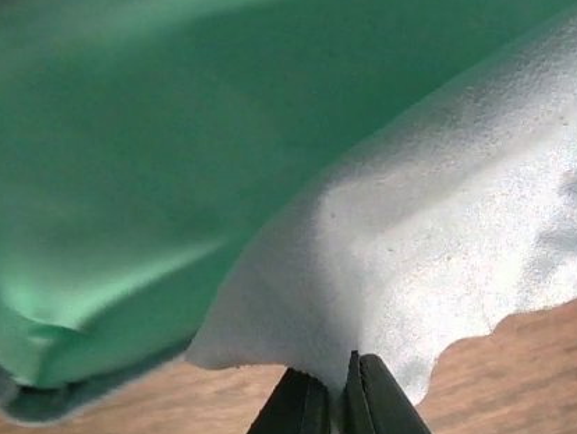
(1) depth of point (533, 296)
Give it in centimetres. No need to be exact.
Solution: 12 cm.
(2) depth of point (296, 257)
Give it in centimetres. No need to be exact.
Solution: 8 cm.
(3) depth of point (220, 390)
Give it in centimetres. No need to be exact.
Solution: 13 cm.
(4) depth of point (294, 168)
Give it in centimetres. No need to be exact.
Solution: 11 cm.
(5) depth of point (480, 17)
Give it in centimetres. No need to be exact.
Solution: 11 cm.
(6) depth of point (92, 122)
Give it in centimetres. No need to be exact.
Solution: 11 cm.
